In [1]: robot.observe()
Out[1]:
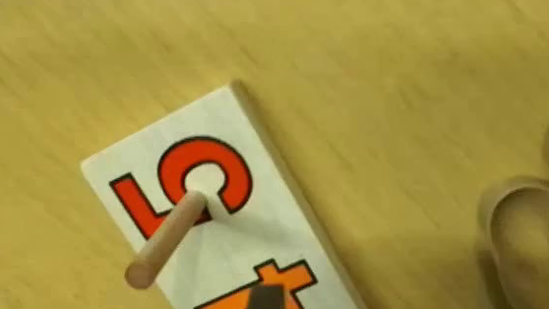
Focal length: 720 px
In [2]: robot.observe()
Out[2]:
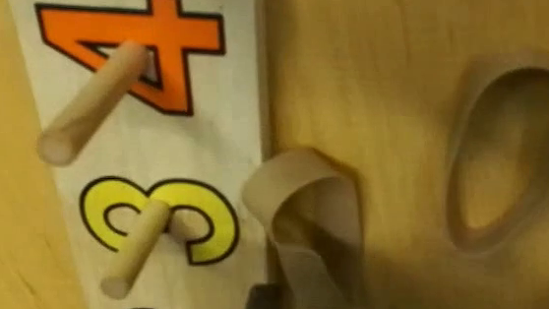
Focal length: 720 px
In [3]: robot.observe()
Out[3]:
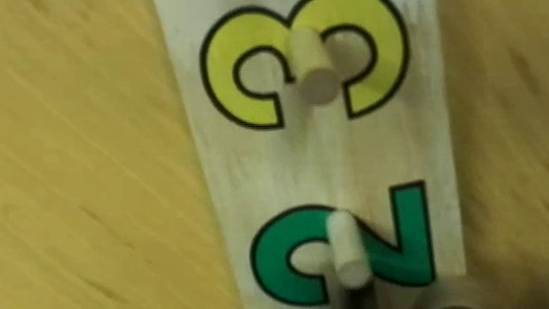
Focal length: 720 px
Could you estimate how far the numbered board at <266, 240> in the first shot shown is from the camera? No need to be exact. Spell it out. Twenty-two centimetres
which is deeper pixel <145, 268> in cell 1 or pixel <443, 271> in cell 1 Pixel <443, 271> in cell 1
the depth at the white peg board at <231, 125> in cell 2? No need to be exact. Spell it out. Seventeen centimetres
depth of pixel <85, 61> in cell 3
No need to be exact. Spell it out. Sixteen centimetres
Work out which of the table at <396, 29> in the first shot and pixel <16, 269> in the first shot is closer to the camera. The table at <396, 29> in the first shot
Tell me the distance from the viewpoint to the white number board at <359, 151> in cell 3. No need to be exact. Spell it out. Sixteen centimetres
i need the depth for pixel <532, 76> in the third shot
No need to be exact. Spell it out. Sixteen centimetres
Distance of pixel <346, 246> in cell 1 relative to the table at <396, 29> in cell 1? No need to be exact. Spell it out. Seven centimetres
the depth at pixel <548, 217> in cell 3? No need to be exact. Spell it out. Seventeen centimetres
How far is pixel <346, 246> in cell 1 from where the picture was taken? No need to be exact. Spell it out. Twenty-two centimetres
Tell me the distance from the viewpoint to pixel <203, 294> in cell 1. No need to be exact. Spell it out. Twenty-three centimetres
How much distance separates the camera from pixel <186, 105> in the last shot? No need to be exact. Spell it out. Sixteen centimetres
